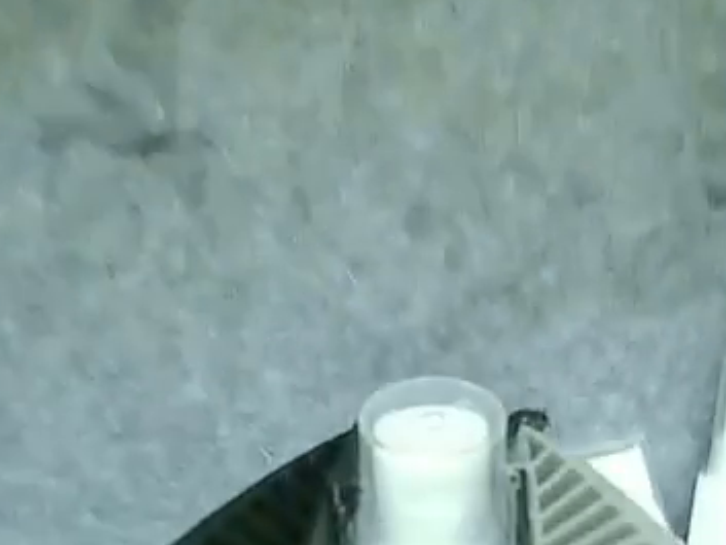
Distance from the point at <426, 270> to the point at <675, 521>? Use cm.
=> 7.8
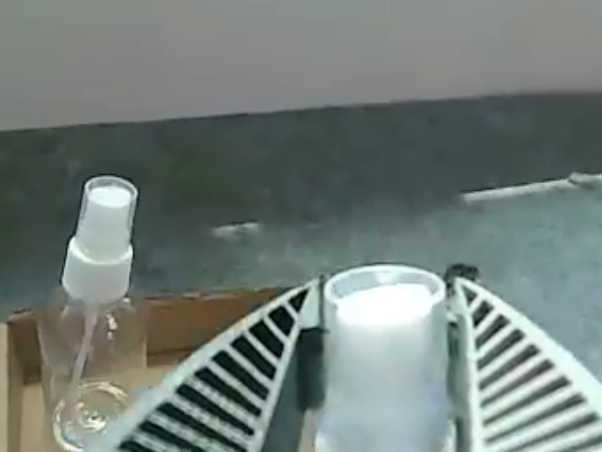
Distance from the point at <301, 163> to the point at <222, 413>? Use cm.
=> 42.1
